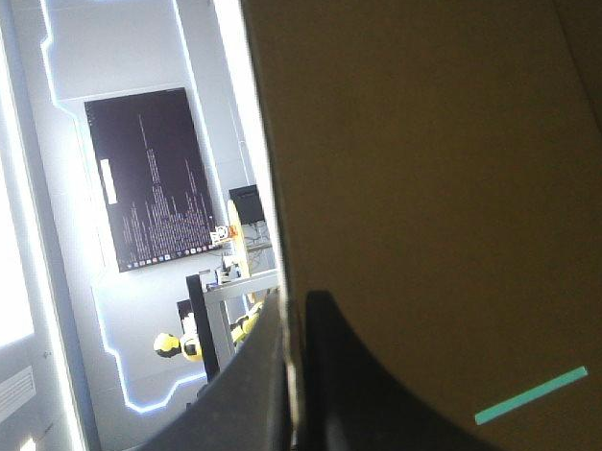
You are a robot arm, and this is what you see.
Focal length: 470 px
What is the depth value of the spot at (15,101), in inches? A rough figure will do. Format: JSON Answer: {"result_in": 117}
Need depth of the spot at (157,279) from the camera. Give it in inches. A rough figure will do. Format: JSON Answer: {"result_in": 131}
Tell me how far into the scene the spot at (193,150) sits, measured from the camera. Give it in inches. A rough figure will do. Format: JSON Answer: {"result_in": 132}
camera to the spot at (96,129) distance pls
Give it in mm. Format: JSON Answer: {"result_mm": 3218}
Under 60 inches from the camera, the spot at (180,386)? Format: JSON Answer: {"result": false}
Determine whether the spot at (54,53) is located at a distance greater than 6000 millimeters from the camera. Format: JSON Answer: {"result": false}
